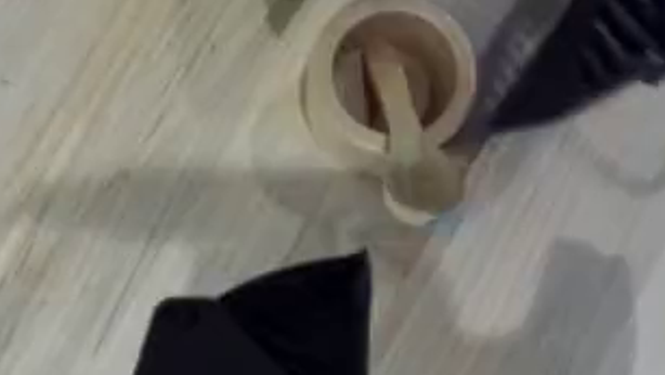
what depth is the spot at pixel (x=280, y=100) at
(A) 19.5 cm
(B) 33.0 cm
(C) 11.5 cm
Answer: (B)
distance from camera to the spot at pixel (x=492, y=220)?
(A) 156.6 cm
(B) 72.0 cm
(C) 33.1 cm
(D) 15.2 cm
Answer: (C)
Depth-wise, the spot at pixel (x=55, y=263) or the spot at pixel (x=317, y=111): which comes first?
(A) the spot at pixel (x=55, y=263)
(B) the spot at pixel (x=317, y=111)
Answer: (B)
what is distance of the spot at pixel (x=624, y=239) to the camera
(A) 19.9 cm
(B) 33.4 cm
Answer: (B)
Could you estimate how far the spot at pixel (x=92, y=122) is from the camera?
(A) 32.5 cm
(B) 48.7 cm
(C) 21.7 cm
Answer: (A)
